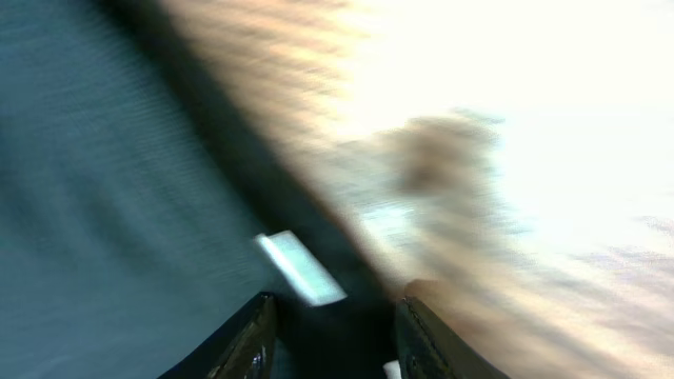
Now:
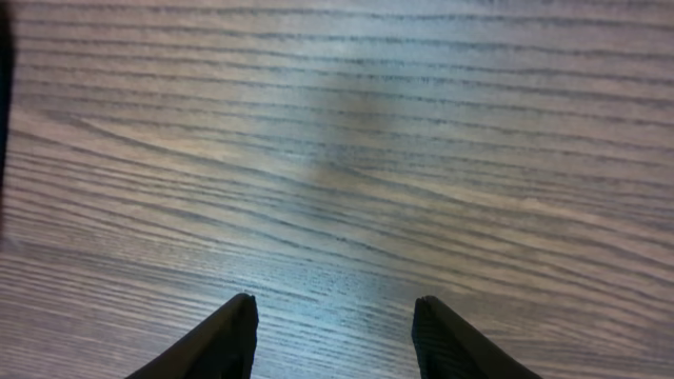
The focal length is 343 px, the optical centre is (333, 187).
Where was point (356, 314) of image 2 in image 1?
out of view
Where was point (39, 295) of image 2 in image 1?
out of view
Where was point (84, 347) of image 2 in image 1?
out of view
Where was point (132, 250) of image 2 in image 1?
out of view
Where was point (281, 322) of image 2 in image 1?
out of view
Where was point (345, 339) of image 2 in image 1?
out of view
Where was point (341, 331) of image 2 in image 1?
out of view
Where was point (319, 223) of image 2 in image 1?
out of view
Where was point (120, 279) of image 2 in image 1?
out of view
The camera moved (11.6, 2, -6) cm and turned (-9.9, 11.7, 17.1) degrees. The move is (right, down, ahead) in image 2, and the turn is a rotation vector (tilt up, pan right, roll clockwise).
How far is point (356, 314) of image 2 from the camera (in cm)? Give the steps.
In image 1: out of view, so can't triangulate
Depth ≈ 18.4 cm
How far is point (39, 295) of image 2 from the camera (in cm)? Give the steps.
In image 1: out of view, so can't triangulate
Depth ≈ 19.3 cm
